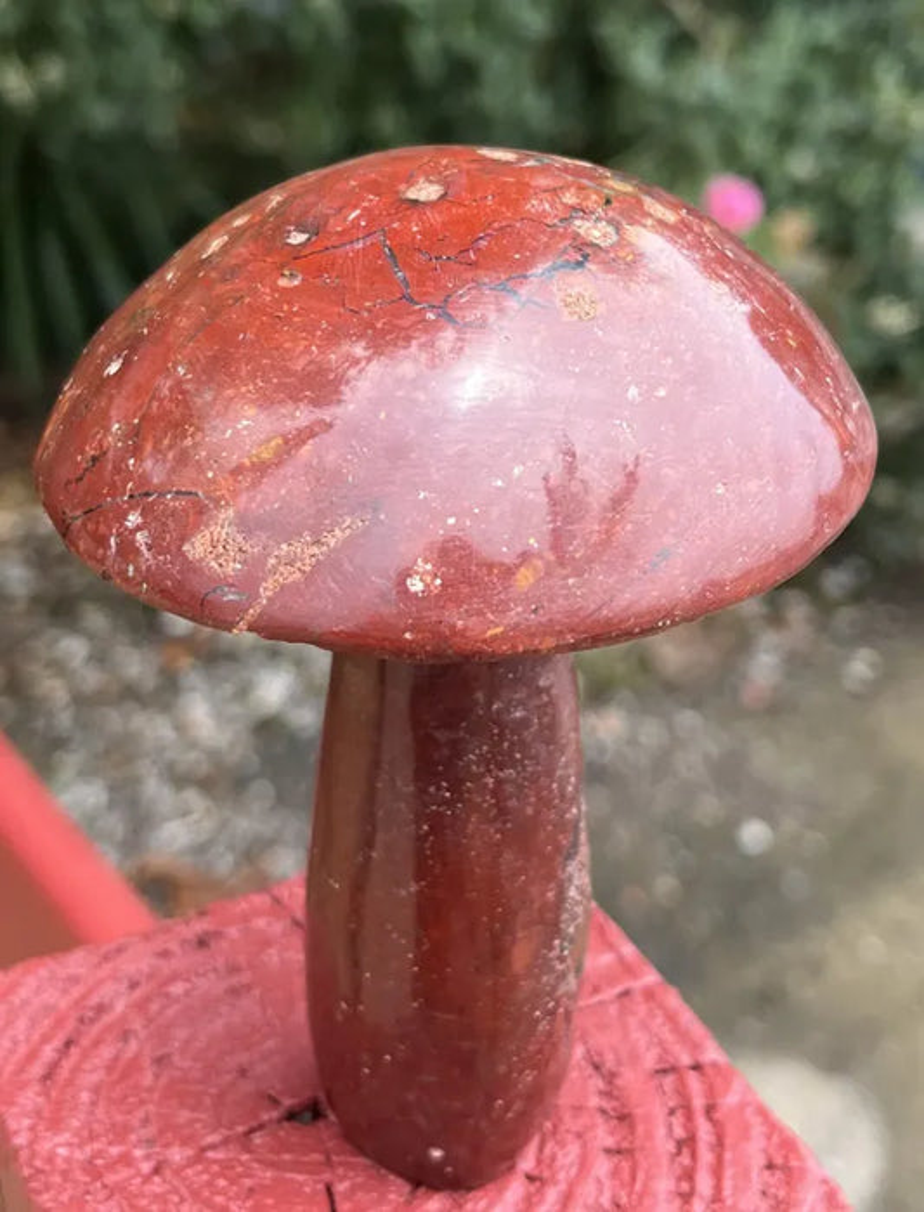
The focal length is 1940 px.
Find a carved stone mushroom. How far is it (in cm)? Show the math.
Location: (453, 557)
Edges: (425, 1181), (474, 148)
Span in the image = sqrt((474 - 425)^2 + (1181 - 148)^2) = 1034 px
Actual span ≈ 10.4 cm
Distance = focal length * actual span / span in the image = 1940 * 10.4 / 1034 = 19.5 cm
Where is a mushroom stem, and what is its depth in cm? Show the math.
Location: (444, 905)
Edges: (439, 1186), (455, 666)
Span in the image = sqrt((455 - 439)^2 + (1186 - 666)^2) = 520 px
Actual span ≈ 6.0 cm
Distance = focal length * actual span / span in the image = 1940 * 6.0 / 520 = 22.4 cm
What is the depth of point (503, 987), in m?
0.226
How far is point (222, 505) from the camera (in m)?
0.188
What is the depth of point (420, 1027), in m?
0.227
